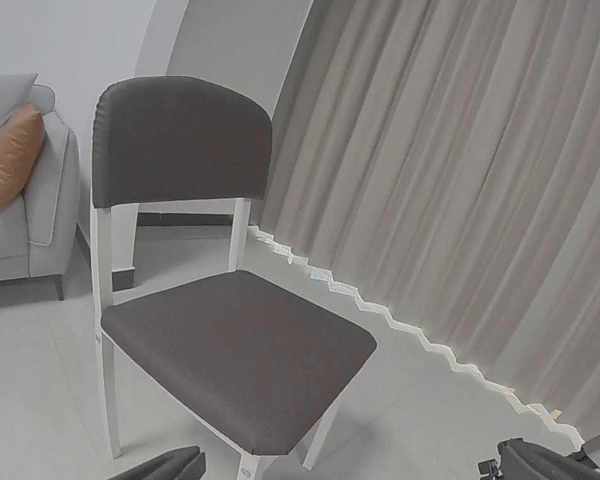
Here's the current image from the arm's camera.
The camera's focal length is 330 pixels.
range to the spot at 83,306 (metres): 1.117
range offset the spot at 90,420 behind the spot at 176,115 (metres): 0.198
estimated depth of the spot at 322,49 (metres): 2.087
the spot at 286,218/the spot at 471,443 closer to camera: spot at 471,443
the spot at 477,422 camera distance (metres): 1.044
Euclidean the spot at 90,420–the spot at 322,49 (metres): 2.331
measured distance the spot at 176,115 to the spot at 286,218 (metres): 1.786
